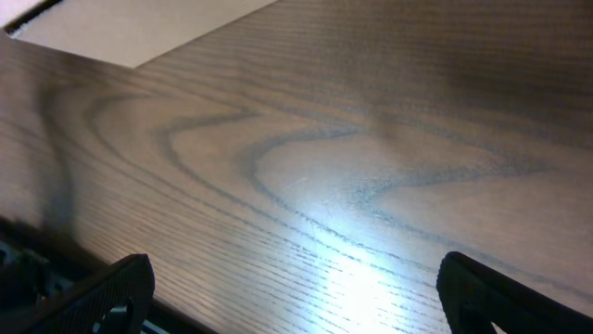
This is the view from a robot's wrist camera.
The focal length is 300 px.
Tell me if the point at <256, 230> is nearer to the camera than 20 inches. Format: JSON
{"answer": true}
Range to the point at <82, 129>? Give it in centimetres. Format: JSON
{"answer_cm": 33.0}
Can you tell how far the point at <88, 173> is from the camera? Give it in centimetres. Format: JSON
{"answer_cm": 33.0}
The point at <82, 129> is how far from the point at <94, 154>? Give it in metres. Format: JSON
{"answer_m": 0.032}
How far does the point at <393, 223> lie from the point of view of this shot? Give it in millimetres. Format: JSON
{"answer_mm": 205}
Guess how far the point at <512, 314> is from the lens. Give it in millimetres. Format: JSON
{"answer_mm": 63}
